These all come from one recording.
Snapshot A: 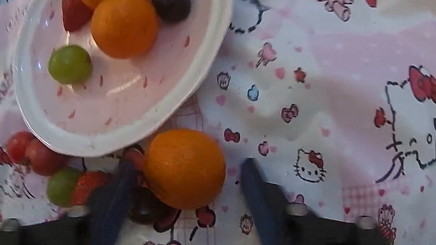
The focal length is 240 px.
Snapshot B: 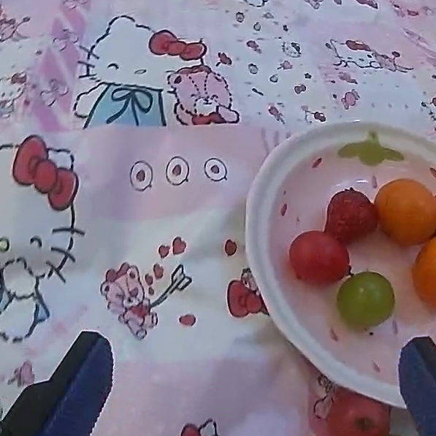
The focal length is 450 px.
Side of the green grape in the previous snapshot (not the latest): left.
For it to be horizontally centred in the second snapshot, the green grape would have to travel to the left.
